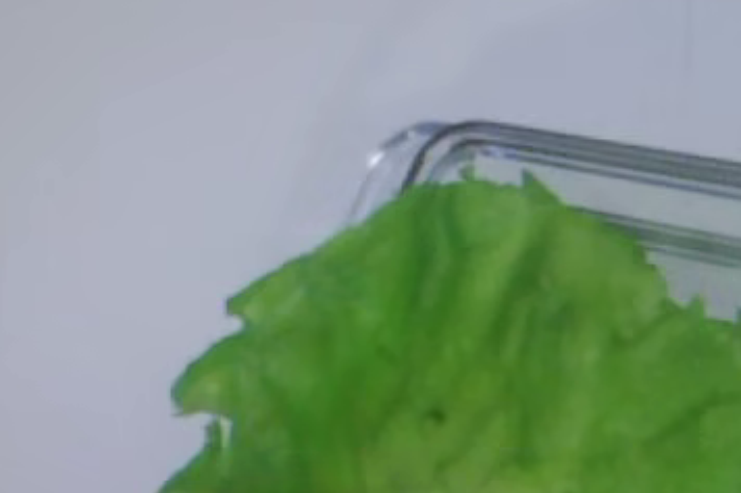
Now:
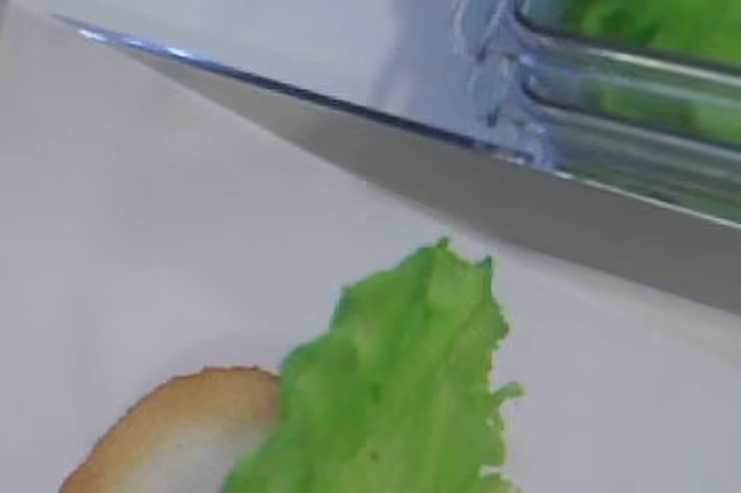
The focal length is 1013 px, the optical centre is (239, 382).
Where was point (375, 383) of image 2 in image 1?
moved
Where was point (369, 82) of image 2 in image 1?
out of view
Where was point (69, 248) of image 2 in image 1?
out of view
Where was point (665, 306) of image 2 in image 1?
out of view
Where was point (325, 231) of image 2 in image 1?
out of view
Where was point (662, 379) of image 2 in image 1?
out of view
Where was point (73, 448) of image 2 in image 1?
out of view
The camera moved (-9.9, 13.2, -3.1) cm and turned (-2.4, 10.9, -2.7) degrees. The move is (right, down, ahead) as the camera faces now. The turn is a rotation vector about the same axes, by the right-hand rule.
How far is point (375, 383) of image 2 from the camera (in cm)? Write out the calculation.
Same point in image 1: it moved, so can't triangulate
Depth ≈ 14.5 cm
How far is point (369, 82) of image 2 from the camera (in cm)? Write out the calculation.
Same point in image 1: out of view, so can't triangulate
Depth ≈ 26.7 cm
